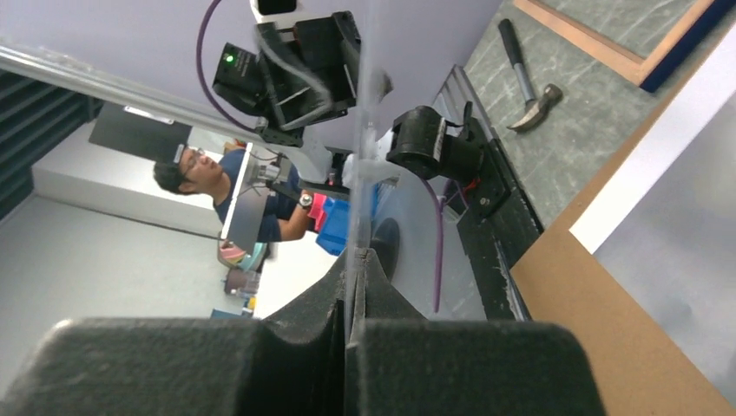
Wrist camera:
Query: Which of the surface at (714, 86) and the surface at (533, 200) is at the greater distance from the camera?
Result: The surface at (533, 200).
Query: Which of the surface at (433, 250) and the surface at (278, 134) is at the greater distance from the camera?
Result: The surface at (433, 250).
Query: Which of the surface at (484, 115) and the surface at (101, 219) is at the greater distance from the camera?
Result: The surface at (101, 219).
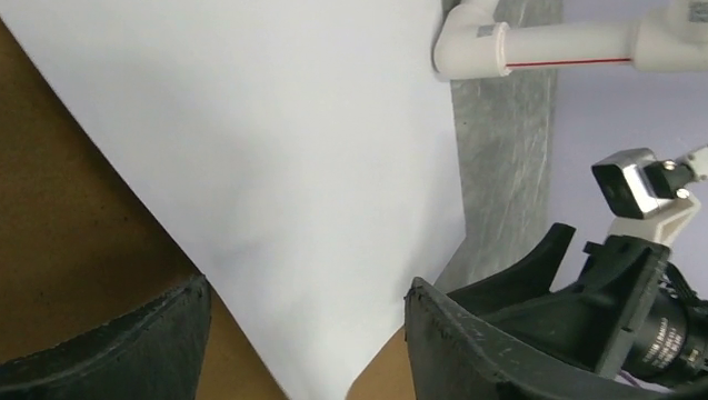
Query: Which of the surface at (402, 47) and the surface at (678, 146) is at the greater distance from the camera?
Result: The surface at (678, 146).
Query: Which of the surface at (229, 182) and the surface at (343, 192) is at the greater distance from the camera?
Result: The surface at (343, 192).
Query: Which of the surface at (12, 310) and the surface at (370, 349) is at the greater distance from the camera?
Result: The surface at (370, 349).
